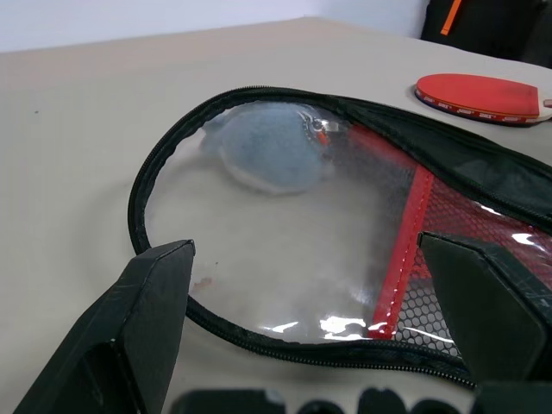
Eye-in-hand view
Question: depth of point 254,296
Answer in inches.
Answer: 7

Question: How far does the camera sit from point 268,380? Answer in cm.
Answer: 14

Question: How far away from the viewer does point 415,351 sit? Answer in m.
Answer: 0.14

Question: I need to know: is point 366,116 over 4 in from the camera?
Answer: Yes

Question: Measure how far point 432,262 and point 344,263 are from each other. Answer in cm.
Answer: 11

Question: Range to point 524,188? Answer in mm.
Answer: 250

